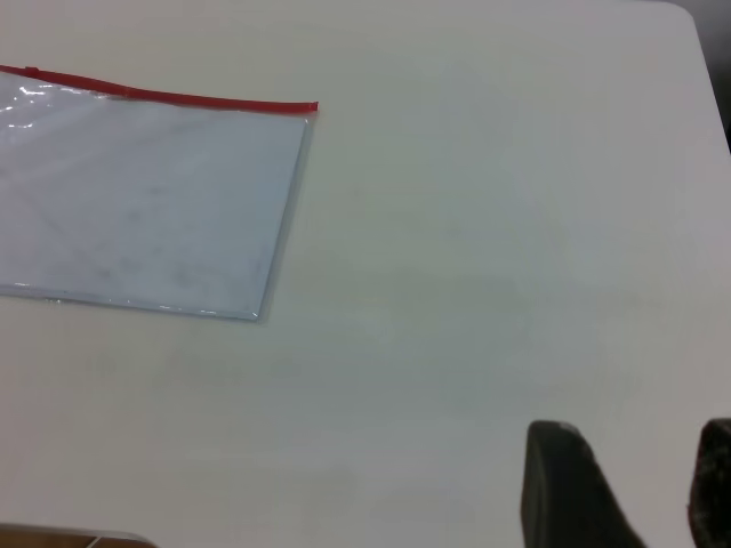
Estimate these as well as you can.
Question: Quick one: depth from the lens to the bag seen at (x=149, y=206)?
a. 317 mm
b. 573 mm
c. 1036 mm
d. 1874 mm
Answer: b

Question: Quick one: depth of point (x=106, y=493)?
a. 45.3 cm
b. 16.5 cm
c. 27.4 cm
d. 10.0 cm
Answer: a

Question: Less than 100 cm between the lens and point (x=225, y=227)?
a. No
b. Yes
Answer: b

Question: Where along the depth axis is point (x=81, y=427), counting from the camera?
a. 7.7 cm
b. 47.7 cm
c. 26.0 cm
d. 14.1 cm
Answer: b

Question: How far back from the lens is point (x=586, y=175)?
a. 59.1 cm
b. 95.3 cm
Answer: a

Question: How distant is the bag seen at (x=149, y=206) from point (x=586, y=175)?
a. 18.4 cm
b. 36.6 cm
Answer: b

